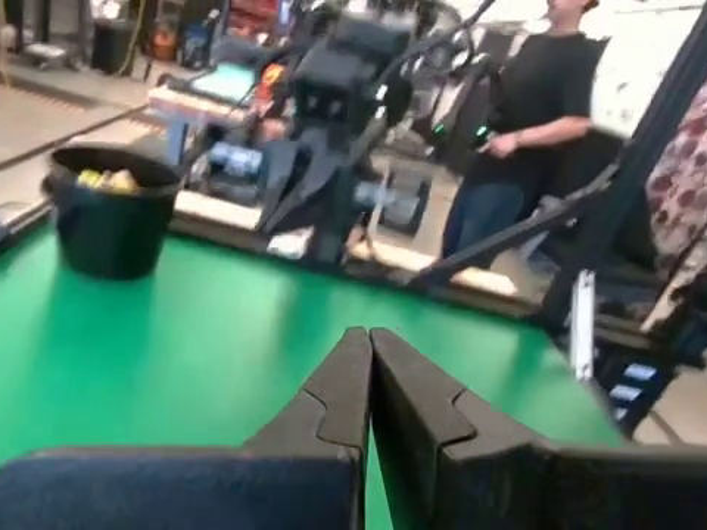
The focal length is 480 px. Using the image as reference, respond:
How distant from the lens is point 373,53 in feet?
1.212

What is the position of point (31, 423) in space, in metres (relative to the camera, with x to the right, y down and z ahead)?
(-0.236, 0.116, 0.334)

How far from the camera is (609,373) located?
774mm

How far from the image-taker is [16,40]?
13.676 ft

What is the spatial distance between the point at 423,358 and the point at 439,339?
1.820 ft

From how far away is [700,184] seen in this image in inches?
95.72

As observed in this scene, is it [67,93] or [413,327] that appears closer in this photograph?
[413,327]

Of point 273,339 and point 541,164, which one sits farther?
point 541,164

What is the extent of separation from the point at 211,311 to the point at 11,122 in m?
3.649

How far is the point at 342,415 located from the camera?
65 mm

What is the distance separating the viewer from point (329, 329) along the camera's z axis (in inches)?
22.45

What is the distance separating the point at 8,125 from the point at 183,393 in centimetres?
367.6

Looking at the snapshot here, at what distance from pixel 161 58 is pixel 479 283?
4751 mm

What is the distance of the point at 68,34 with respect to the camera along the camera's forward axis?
4.383m

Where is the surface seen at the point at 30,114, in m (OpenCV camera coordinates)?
(-2.450, -1.144, 3.470)

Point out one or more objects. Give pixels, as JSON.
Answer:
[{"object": "person", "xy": [525, 133]}]

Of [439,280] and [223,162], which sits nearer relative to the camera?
[223,162]

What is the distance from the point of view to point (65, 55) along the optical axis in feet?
14.639
